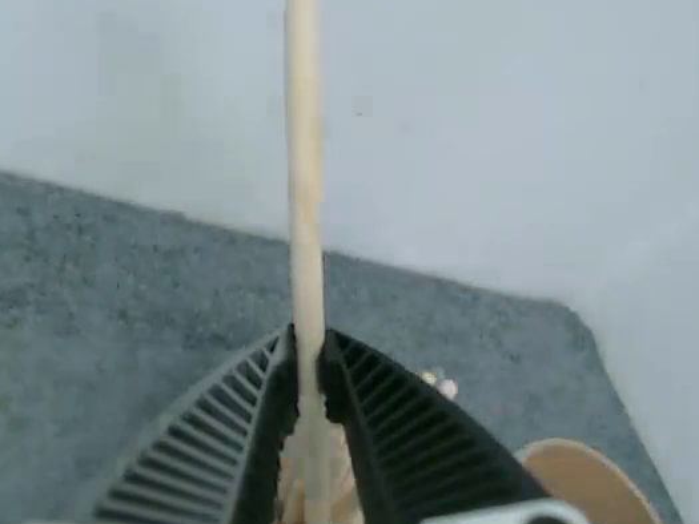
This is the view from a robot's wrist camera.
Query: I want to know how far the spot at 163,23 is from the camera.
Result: Roughly 0.322 metres from the viewpoint.
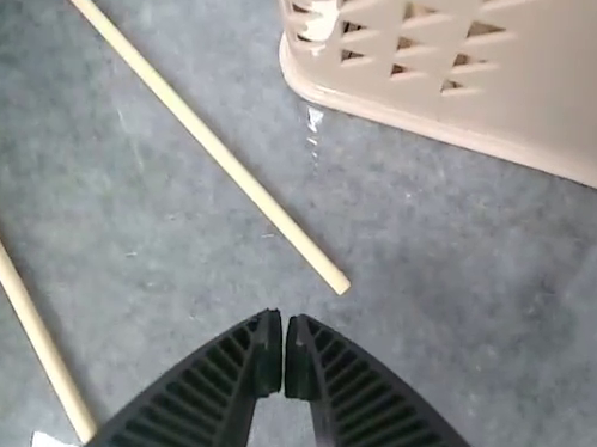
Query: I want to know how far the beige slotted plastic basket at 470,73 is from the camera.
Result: Roughly 0.146 metres from the viewpoint.
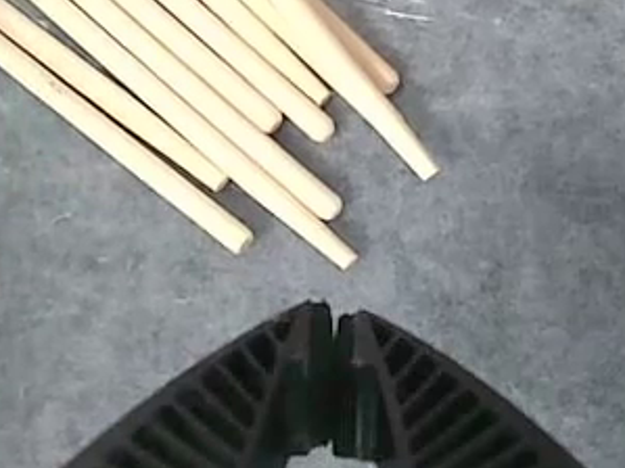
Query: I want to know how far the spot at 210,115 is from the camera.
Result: Roughly 0.200 metres from the viewpoint.
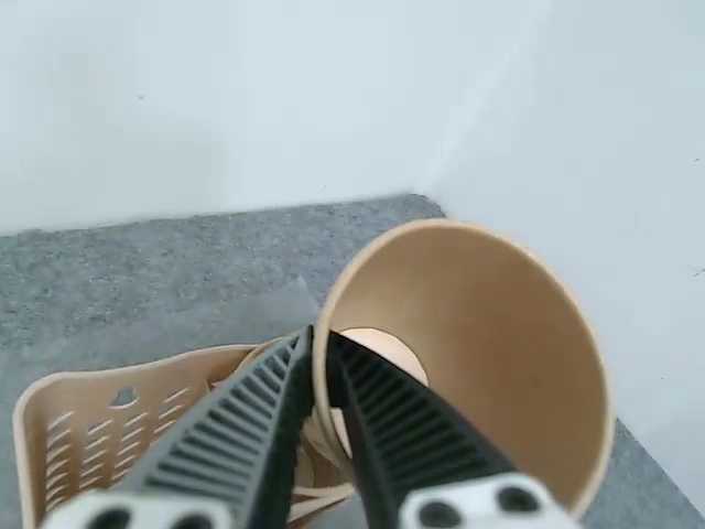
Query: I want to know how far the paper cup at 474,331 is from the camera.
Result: Roughly 0.183 metres from the viewpoint.
